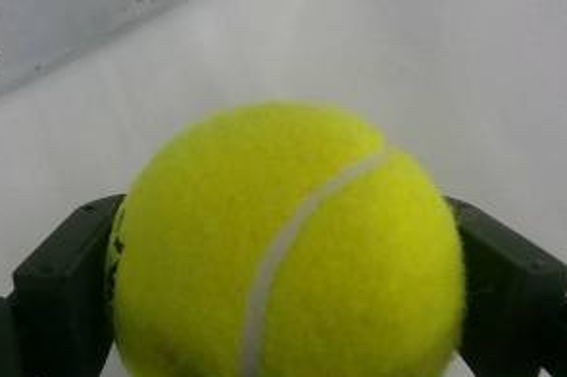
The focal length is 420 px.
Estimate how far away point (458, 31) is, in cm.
13.0
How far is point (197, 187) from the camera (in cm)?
6.7
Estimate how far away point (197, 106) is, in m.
0.138
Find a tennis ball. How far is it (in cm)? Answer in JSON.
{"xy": [285, 264], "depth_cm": 6.1}
